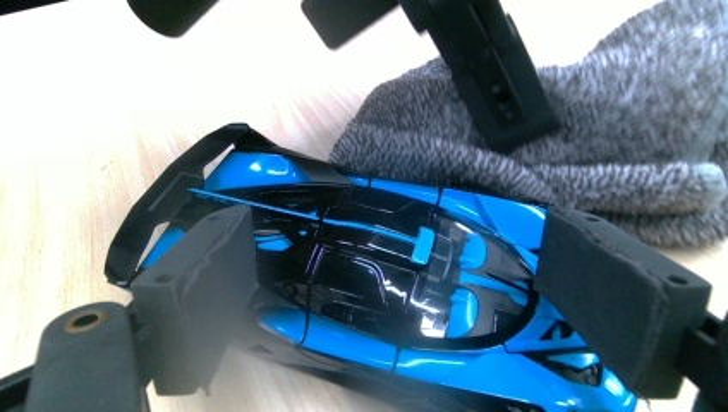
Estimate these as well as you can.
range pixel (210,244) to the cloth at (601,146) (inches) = 5
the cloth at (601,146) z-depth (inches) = 5
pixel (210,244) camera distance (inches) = 3
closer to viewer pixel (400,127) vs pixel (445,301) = pixel (445,301)
